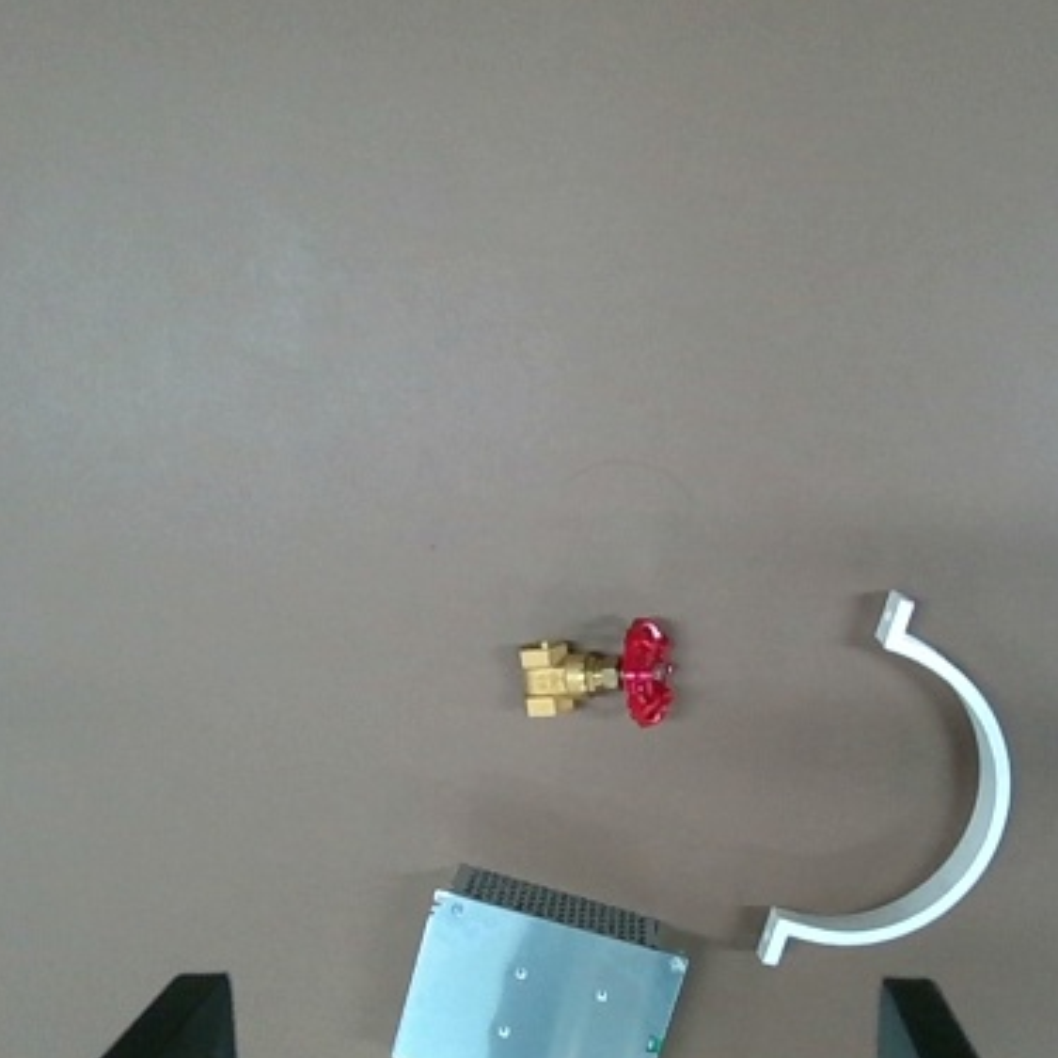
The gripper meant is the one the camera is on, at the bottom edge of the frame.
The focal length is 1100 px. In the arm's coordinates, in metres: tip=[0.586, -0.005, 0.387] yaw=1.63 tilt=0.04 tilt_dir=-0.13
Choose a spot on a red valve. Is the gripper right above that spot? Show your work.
Red valve: at (650, 667)
Spot straight below the gripper: (610, 649)
Gap right in the image ≈ 0.020 m
Gap up in the image ≈ -0.002 m
Image right, in the arm's axes = (cos(yaw), sin(yaw)) = (cos(1.63), sin(1.63)) = (-0.059, 0.998)
Image up, in the arm's axes = (-sin(yaw), cos(yaw)) = (-0.998, -0.059)
Move = gap right × image right + gap up × image up = 0.020 × (-0.059, 0.998) + (-0.002) × (-0.998, -0.059) = (0.001, 0.020) m
New position = tip + move = (0.586, -0.005) + (0.001, 0.020) = (0.587, 0.015) m
Length of the move = √(0.001² + 0.020²) = 0.02002 m
Lined up (within 0.02 m)? 0.02002 ≥ 0.02, so no
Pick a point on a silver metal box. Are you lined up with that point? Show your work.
Silver metal box: at (543, 994)
Spot straight below the gripper: (610, 649)
Gap right in the image ≈ -0.036 m
Gap up in the image ≈ -0.168 m
Image right, in the arm's axes = (cos(yaw), sin(yaw)) = (cos(1.63), sin(1.63)) = (-0.059, 0.998)
Image up, in the arm's axes = (-sin(yaw), cos(yaw)) = (-0.998, -0.059)
Move = gap right × image right + gap up × image up = -0.036 × (-0.059, 0.998) + (-0.168) × (-0.998, -0.059) = (0.170, -0.026) m
New position = tip + move = (0.586, -0.005) + (0.170, -0.026) = (0.756, -0.031) m
Length of the move = √(0.170² + (-0.026)²) = 0.172 m
Lined up (within 0.02 m)? 0.172 ≥ 0.02, so no
